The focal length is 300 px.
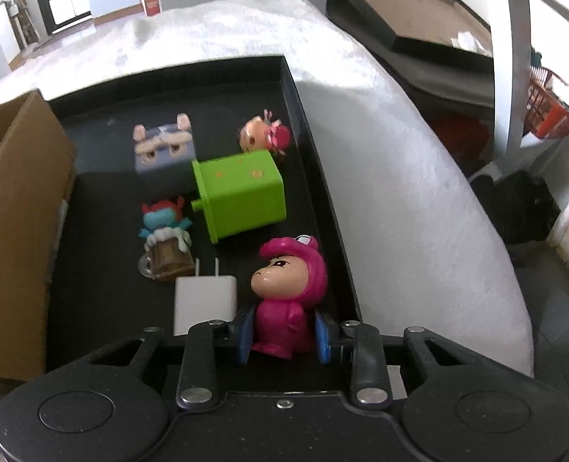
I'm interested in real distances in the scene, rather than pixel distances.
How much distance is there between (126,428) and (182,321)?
10.3cm

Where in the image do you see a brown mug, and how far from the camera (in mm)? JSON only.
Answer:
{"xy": [165, 245], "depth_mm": 162}

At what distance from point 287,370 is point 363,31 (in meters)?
0.528

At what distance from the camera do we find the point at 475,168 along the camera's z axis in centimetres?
51.0

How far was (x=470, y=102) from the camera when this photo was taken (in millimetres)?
350

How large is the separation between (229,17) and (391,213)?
0.433 m

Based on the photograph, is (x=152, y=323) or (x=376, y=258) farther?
(x=376, y=258)

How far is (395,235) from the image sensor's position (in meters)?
0.184

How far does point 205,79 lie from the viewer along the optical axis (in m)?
0.257

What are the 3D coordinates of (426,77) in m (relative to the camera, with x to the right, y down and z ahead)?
(0.200, -0.218, 0.346)

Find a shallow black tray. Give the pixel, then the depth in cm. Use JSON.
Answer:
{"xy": [214, 99], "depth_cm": 25.4}

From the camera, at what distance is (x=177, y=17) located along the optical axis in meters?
0.425

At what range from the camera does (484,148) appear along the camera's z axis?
0.480 meters

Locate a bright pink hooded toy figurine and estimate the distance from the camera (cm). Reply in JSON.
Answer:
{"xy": [287, 294], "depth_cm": 12.1}

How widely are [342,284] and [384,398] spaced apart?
0.095m

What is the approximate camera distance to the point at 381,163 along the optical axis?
216 millimetres

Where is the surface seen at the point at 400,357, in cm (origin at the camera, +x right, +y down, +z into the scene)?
(3.7, 4.0, 8.3)

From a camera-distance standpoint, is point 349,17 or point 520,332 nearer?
point 520,332

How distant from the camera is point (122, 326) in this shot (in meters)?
0.148

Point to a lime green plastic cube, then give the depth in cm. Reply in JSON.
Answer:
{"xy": [242, 192], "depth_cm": 15.1}

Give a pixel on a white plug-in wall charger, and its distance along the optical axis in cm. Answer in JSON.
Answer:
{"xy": [204, 298], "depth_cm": 14.7}

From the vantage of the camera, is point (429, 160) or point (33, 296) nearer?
point (33, 296)
